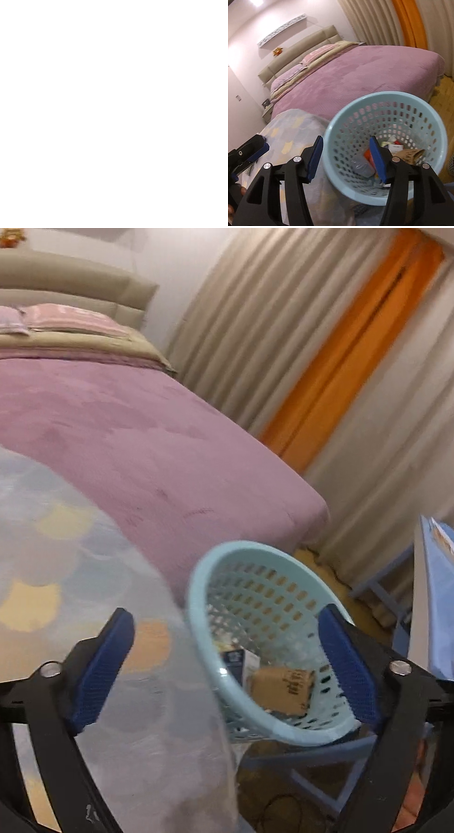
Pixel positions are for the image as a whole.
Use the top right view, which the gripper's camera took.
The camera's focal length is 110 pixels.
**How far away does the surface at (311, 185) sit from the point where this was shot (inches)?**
6.8 in

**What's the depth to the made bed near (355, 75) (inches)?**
31.0 in

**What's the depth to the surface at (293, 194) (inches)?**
1.8 in

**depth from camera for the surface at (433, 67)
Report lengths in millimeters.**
538 mm

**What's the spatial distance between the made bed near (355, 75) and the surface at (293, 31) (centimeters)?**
197.5 cm

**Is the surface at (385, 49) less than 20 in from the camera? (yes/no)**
no

